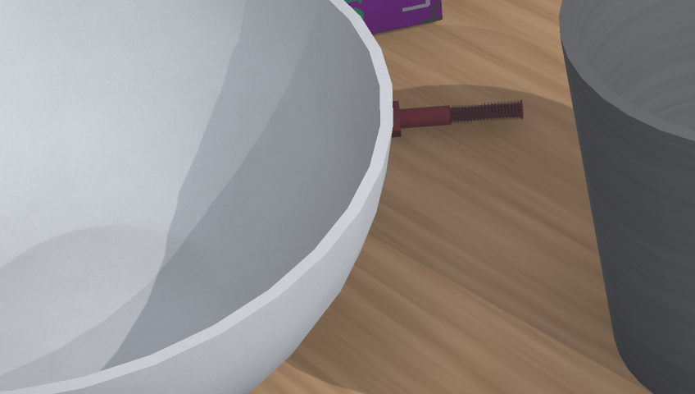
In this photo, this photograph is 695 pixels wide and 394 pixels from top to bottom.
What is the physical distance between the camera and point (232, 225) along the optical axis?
1.442 feet

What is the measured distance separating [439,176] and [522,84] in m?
0.05

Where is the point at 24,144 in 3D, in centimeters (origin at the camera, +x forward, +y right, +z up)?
(45.6, -9.2, 1.5)

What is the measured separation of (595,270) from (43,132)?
161mm

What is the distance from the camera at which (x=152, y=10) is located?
1.473 ft

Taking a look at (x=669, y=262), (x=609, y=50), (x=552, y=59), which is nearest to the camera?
(x=669, y=262)

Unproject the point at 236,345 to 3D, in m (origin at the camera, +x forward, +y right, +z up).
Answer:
(0.333, -0.023, -0.031)

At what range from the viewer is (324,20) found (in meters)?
0.41

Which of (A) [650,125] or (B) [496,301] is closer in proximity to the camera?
(A) [650,125]

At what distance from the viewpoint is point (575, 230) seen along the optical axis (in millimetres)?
435

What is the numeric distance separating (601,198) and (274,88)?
11.6 centimetres

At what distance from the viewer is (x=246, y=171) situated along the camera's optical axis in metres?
0.44

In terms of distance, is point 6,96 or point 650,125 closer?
point 650,125

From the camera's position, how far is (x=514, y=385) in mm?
397

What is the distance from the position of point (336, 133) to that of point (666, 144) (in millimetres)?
118

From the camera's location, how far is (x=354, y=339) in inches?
16.28

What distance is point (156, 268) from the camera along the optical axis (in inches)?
17.11
